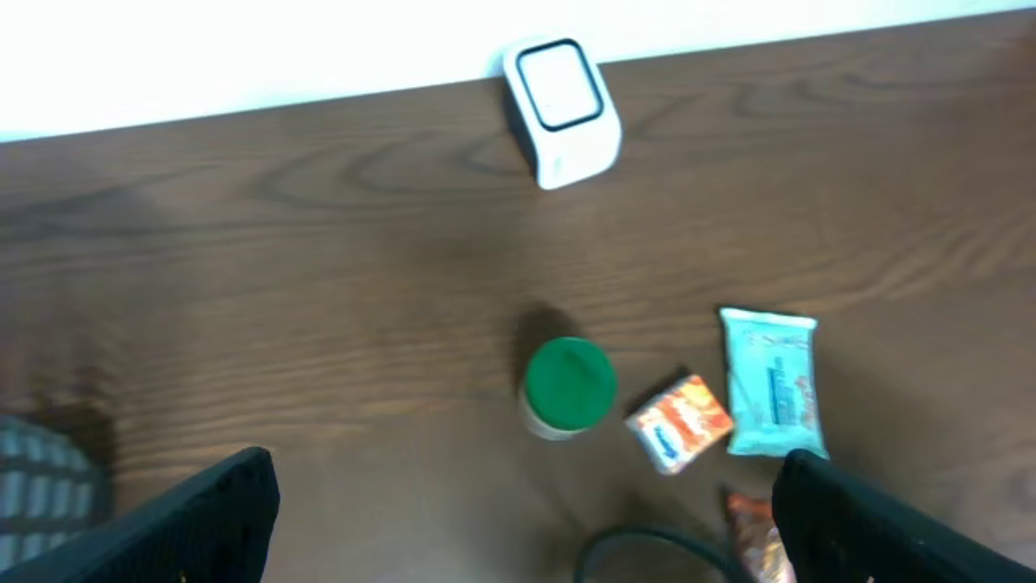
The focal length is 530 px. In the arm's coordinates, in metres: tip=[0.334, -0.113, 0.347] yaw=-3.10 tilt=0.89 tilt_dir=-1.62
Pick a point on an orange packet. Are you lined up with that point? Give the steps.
Orange packet: at (682, 421)
Where the gripper would land if lowered vertically: (469, 518)
Error right in the image ≈ 0.170 m
Error up in the image ≈ 0.075 m
Image right, in the arm's axes = (cos(yaw), sin(yaw)) = (cos(-3.10), sin(-3.10)) = (-0.999, -0.042)
Image up, in the arm's axes = (-sin(yaw), cos(yaw)) = (0.042, -0.999)
Move = error right × image right + error up × image up = 0.170 × (-0.999, -0.042) + 0.075 × (0.042, -0.999) = (-0.167, -0.082) m
Goal = tip + move = (0.334, -0.113) + (-0.167, -0.082) = (0.167, -0.195) m
Distance to move = √((-0.167)² + (-0.082)²) = 0.186 m
Lined up (within 0.02 m)? 0.186 ≥ 0.02, so no
